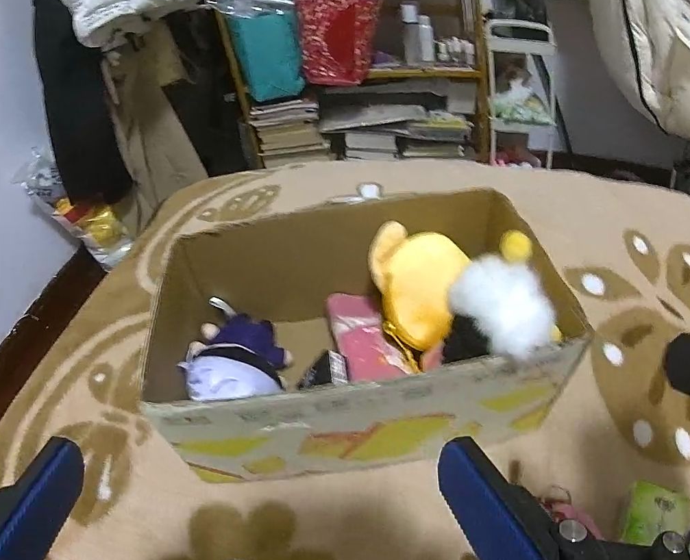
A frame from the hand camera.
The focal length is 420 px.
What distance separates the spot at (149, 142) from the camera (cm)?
That's 106.3 cm.
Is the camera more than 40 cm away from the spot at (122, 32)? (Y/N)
Y
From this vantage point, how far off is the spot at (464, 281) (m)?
Its depth is about 0.212 m.
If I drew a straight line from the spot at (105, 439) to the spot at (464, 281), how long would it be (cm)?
Around 30.3 cm, point to point.
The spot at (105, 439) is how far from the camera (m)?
The depth is 0.295 m.
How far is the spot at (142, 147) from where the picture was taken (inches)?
The spot at (142, 147) sits about 41.9 in away.
